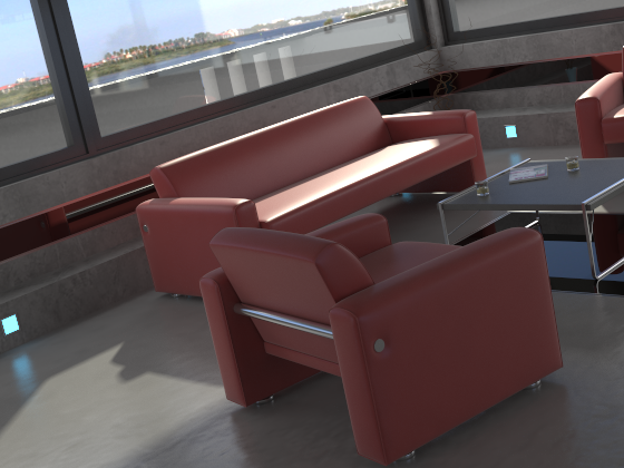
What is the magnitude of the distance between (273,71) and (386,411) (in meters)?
5.28

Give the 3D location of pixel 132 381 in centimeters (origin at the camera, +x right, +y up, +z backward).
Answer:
(-97, -79, -527)

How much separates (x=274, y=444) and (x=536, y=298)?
1253 mm

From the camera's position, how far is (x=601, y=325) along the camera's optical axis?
15.7ft

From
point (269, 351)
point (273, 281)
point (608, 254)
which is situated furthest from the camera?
point (608, 254)

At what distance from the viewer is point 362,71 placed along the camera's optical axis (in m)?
9.22

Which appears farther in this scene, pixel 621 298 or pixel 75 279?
pixel 75 279

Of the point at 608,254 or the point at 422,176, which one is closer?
the point at 608,254

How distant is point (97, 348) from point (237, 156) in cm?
180

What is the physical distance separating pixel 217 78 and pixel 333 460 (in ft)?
15.6

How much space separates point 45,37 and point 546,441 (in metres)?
4.69

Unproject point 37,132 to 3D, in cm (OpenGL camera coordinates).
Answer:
(-195, 72, -690)

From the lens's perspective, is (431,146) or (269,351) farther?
(431,146)

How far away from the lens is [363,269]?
12.6ft

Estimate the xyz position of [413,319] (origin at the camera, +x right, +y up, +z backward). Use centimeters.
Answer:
(38, -32, -375)

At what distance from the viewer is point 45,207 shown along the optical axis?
6.79m

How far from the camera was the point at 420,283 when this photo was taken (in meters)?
3.79

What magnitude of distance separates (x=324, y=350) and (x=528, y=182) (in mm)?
2410

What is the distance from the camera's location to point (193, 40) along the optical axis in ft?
25.9

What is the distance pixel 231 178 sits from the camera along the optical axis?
6.88 meters

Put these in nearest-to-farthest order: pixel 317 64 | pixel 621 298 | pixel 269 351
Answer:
pixel 269 351 < pixel 621 298 < pixel 317 64

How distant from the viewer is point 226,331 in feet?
14.6

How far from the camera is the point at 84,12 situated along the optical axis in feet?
23.5
